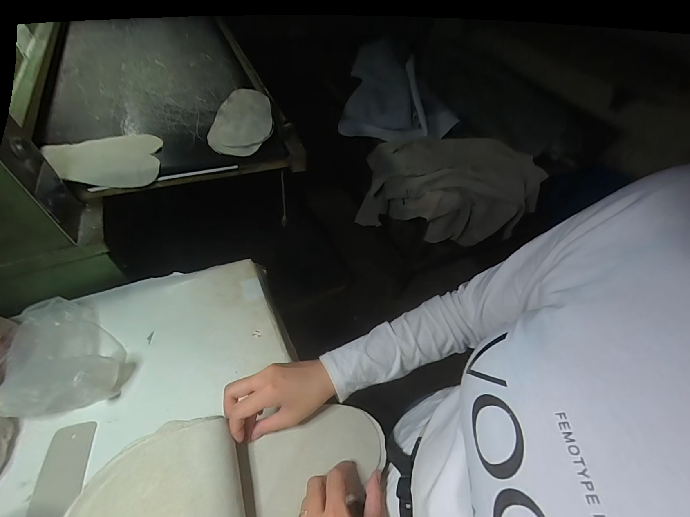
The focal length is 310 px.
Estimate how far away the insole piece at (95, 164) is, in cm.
59.5
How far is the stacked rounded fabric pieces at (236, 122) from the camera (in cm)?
73.7
